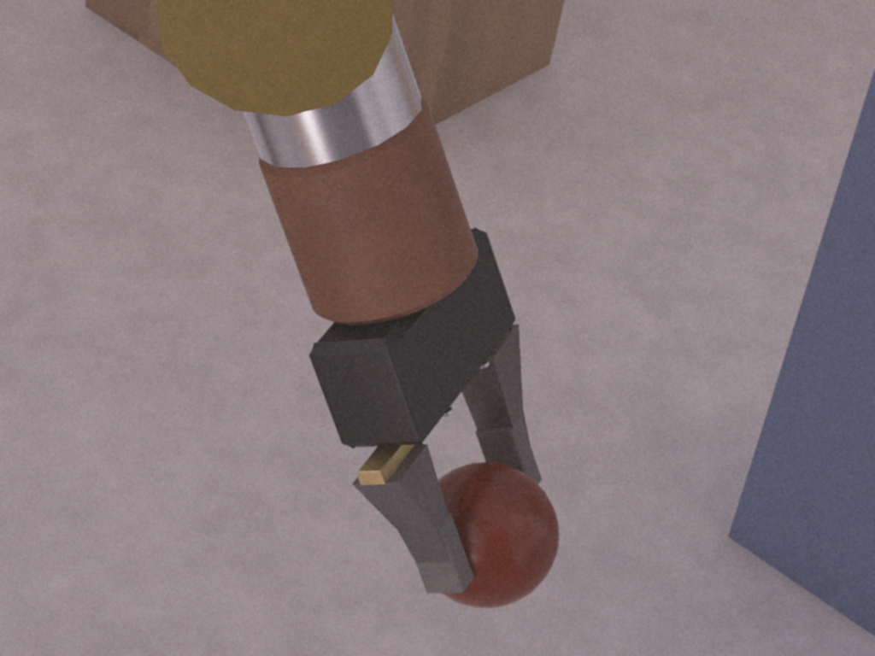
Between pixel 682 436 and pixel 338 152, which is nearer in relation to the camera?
pixel 338 152

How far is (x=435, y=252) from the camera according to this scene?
3.485 ft

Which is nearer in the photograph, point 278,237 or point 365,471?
point 365,471

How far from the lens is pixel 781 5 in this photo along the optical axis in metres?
4.046

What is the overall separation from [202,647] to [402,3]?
2.987ft

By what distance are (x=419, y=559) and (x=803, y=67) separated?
2.897m

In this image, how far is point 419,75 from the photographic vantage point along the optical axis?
357.6 cm

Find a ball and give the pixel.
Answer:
(501, 531)

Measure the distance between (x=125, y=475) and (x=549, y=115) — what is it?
35.97 inches

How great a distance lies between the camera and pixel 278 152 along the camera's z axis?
41.25 inches

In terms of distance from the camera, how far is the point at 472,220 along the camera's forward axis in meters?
3.533

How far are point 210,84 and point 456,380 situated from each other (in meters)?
0.153

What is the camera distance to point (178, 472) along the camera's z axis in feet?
10.153

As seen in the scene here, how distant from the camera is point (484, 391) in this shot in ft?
3.758

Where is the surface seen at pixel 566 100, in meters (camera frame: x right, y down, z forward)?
(0.165, -0.292, 3.771)

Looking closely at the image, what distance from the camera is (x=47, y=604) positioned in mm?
2912

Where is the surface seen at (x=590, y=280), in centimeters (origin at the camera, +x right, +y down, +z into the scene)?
(18.0, -5.6, 348.0)
